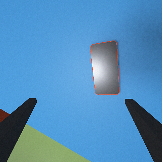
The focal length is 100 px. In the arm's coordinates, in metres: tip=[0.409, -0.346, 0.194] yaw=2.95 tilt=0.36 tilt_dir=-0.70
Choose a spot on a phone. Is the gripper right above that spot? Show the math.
Phone: pixel (105, 68)
Spot straight below the gripper: (103, 68)
Gap right in the image ≈ 0.005 m
Gap up in the image ≈ 0.002 m
Image right, in the arm's axes = (cos(yaw), sin(yaw)) = (cos(2.95), sin(2.95)) = (-0.982, 0.190)
Image up, in the arm's axes = (-sin(yaw), cos(yaw)) = (-0.190, -0.982)
Move = gap right · image right + gap up · image up = 0.005 · (-0.982, 0.190) + 0.002 · (-0.190, -0.982) = (-0.005, -0.001) m
New position = tip + move = (0.409, -0.346) + (-0.005, -0.001) = (0.404, -0.347) m
Distance to move = √((-0.005)² + (-0.001)²) = 0.005 m
Lined up (within 0.02 m)? 0.005 < 0.02, so yes
